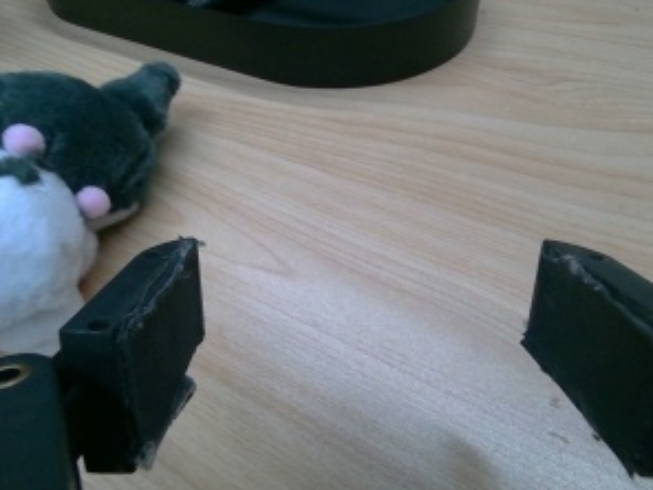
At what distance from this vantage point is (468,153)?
0.193 m

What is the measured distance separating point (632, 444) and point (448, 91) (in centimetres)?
18.4

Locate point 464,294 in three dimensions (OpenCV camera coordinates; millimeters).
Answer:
(43, 15, 149)

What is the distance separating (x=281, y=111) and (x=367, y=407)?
142 mm

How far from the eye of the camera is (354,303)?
0.149m

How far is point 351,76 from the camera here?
0.223m

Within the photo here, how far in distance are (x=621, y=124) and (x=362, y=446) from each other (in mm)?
172

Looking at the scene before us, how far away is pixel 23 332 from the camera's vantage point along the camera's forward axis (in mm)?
124

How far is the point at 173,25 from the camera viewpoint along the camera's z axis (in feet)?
0.803

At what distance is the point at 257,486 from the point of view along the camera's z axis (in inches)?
4.56

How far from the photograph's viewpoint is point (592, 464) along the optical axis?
11.5cm

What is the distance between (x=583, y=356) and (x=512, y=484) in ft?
0.165

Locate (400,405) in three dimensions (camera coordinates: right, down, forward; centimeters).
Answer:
(2.0, 4.3, 12.7)

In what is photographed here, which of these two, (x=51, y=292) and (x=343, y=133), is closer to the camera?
(x=51, y=292)

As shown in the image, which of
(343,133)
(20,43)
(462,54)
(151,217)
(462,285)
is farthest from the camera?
(20,43)

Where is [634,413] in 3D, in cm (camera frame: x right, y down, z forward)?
(4.5, 2.5, 6.9)

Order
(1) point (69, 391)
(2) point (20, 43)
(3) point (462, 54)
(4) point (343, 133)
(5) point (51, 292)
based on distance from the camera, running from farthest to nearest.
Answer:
(2) point (20, 43) > (3) point (462, 54) > (4) point (343, 133) > (5) point (51, 292) > (1) point (69, 391)

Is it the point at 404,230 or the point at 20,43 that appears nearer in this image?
the point at 404,230

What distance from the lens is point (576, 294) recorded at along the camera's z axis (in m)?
0.082

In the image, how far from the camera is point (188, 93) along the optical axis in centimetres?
23.2

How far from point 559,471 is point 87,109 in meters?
0.171

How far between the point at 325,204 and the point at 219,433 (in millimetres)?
88
